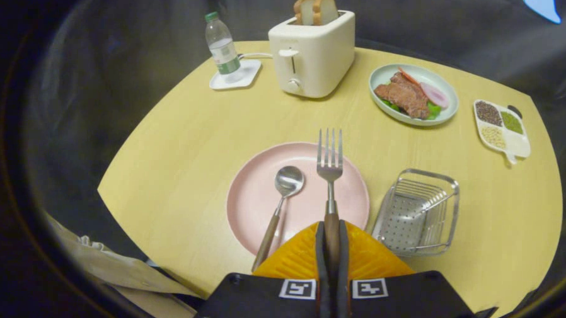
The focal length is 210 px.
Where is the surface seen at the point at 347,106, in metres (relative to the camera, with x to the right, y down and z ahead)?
(0.129, -0.123, 0.394)

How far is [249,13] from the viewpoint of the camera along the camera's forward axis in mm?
643

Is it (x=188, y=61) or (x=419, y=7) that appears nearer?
(x=419, y=7)

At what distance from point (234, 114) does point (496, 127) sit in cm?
59.1

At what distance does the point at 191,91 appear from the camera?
1.868 feet

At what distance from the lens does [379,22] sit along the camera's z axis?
45.1 centimetres

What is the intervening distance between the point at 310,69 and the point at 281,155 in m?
0.19

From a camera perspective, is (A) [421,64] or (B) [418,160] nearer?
(B) [418,160]

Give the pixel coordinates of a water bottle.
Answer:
(222, 48)

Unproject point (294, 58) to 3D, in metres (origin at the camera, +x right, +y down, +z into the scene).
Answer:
(0.012, -0.210, 0.337)

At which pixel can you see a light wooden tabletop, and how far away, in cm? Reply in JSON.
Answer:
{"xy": [179, 147], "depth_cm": 44.7}

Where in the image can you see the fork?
[330, 185]

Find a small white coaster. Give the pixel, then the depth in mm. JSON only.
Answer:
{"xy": [236, 77], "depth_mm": 519}

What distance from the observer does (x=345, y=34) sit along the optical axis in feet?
1.12

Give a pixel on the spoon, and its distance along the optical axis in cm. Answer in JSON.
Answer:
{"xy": [281, 201], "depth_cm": 30.8}

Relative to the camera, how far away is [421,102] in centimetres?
29.3

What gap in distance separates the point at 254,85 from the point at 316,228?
1.546 ft

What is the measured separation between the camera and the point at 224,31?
40.0 centimetres

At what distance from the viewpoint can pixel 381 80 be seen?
1.306 ft

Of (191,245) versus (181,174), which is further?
(181,174)

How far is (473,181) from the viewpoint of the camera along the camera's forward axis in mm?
244

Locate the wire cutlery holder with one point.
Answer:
[418, 211]

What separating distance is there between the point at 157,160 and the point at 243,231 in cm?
31.3
